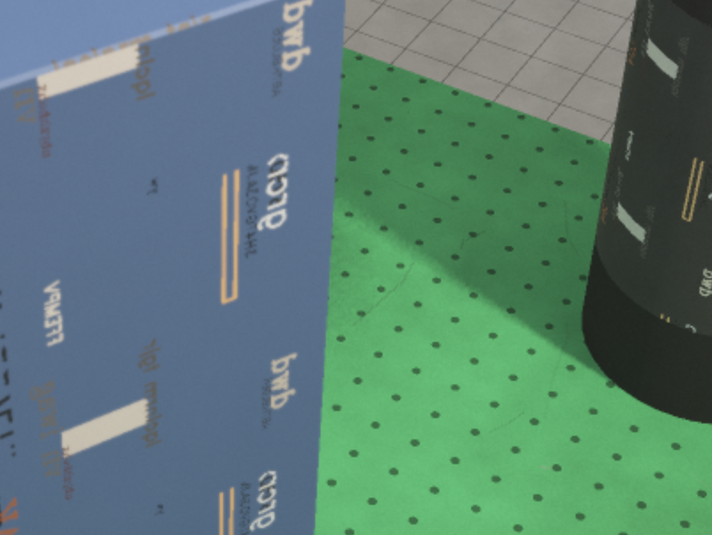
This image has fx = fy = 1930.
closer to camera (point 702,156 vs point 271,496) - point 271,496
closer to viewer point 595,22 vs point 705,75 - point 705,75
distance from point 595,22 to point 705,75 - 154.0 centimetres
camera depth of point 220,503 - 38.9 centimetres
deeper of point 619,232 and point 604,43 - point 604,43
point 220,503 to point 702,156 dist - 25.6 centimetres
